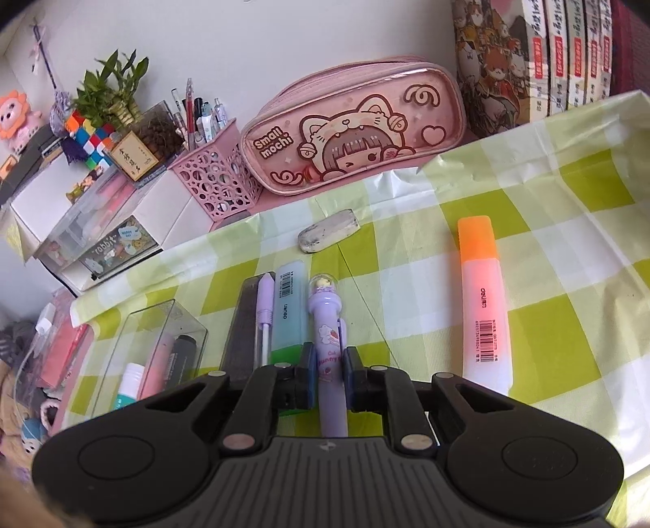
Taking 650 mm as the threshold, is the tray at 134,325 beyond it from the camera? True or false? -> False.
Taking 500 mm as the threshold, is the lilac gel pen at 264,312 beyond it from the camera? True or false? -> False.
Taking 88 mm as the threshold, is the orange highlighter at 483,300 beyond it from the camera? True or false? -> True.
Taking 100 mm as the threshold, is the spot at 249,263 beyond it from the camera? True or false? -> True.
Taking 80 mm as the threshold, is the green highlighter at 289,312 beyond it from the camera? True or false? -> True.
